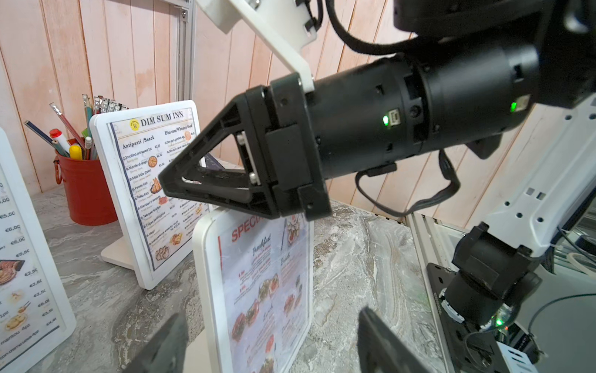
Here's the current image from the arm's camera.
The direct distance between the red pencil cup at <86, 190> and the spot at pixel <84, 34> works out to 32.1 cm.
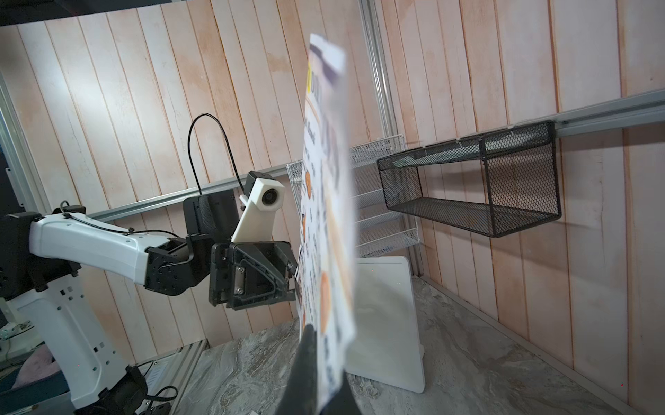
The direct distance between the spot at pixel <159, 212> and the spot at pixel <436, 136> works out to 78.3 cm.
